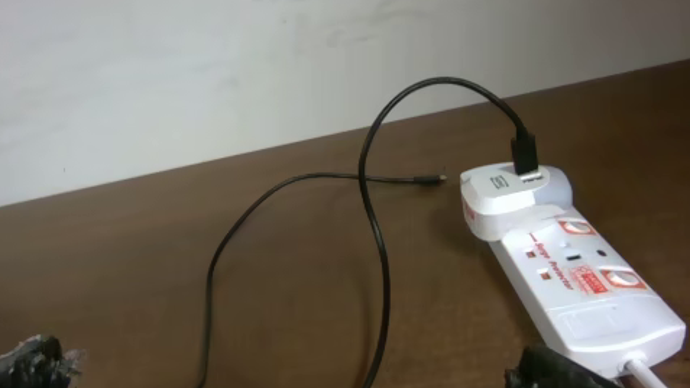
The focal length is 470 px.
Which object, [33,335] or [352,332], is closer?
[352,332]

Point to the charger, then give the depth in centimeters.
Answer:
(386, 280), 37.1 centimeters

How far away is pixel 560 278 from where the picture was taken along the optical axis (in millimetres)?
306

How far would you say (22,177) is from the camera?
60.8 centimetres

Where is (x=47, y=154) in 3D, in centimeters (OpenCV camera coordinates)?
(-40.6, -5.4, 59.6)

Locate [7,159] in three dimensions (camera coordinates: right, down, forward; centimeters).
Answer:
(-46.3, -4.7, 59.4)

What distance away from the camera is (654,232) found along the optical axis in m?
0.371

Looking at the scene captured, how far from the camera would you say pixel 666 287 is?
324mm

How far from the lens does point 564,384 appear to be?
0.083 meters

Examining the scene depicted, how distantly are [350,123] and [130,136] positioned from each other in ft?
0.964

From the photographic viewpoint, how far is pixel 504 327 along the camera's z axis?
31.6 centimetres

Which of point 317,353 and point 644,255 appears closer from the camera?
point 317,353

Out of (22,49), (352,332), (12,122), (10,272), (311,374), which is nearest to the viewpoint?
(311,374)

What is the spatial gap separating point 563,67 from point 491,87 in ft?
0.297

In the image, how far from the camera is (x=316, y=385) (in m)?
0.297

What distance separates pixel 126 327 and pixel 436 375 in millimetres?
246

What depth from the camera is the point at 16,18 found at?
0.513 meters

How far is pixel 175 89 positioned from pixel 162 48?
2.04 inches
